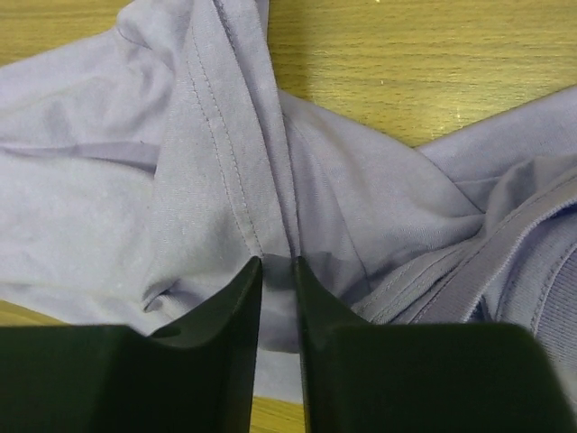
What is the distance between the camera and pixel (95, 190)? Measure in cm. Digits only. 17
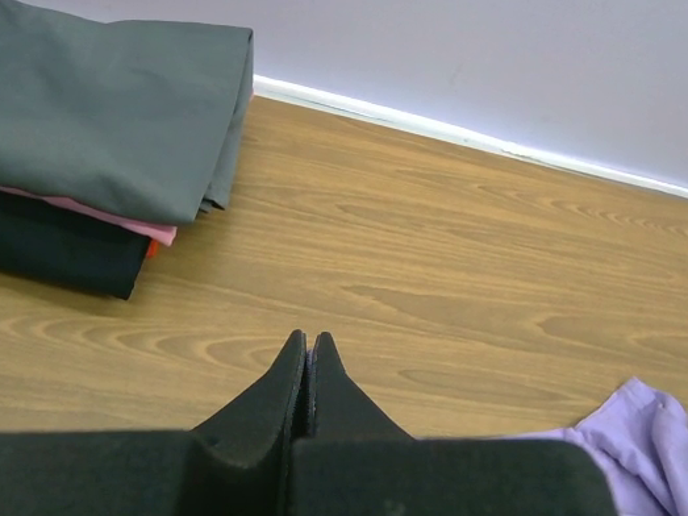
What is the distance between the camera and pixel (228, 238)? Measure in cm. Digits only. 44
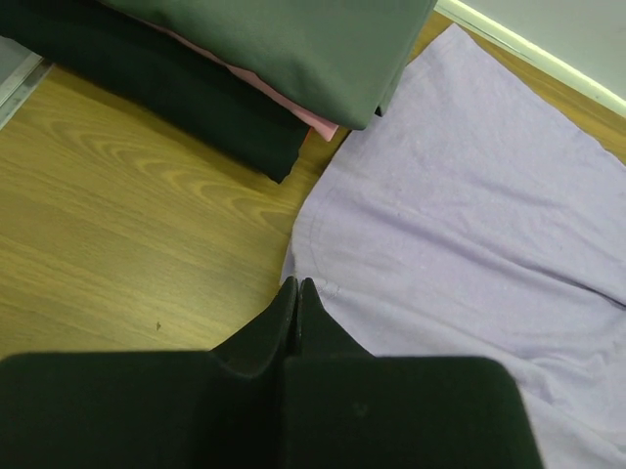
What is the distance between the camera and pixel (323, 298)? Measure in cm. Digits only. 29
